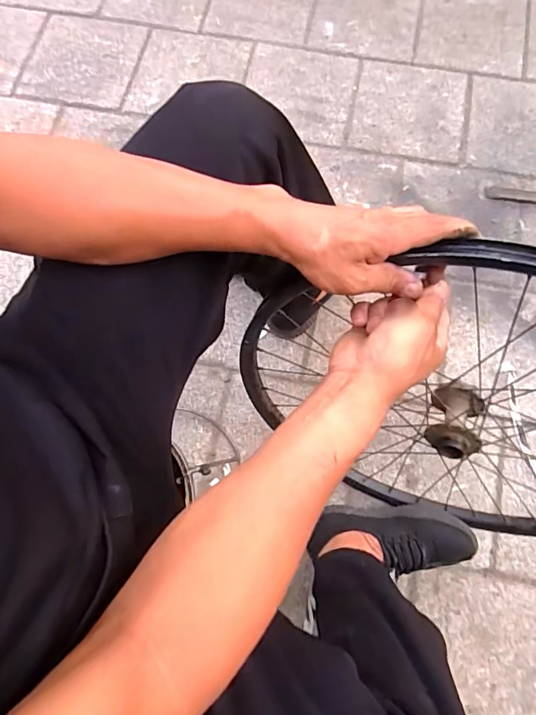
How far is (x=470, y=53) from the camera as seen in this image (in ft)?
2.967

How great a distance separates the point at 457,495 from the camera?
0.811 meters

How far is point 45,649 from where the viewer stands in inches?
11.65

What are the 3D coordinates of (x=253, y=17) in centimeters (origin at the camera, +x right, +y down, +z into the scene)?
(-3.0, -77.7, 97.1)

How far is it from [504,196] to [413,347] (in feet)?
2.218

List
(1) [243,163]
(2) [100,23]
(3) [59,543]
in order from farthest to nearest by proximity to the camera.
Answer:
(2) [100,23]
(1) [243,163]
(3) [59,543]

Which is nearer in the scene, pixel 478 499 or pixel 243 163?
pixel 243 163

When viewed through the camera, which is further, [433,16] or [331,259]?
[433,16]

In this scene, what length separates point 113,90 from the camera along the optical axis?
0.994 metres

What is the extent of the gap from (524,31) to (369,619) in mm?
1164

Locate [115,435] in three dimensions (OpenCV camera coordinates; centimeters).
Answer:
(-13.6, 6.6, 46.8)

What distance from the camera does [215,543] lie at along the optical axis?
0.339m

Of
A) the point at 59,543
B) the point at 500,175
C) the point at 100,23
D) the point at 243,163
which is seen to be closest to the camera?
the point at 59,543

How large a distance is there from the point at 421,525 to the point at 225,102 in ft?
2.102

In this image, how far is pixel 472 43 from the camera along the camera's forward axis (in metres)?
0.906

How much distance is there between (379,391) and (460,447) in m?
0.241

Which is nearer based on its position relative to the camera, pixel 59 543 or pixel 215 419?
pixel 59 543

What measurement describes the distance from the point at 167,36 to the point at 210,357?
740 mm

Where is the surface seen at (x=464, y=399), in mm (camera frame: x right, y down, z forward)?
(246, 48, 563)

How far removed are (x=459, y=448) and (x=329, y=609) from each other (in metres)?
0.256

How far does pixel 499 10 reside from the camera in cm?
90.4

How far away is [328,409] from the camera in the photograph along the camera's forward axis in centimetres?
37.9

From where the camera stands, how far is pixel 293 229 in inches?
14.22
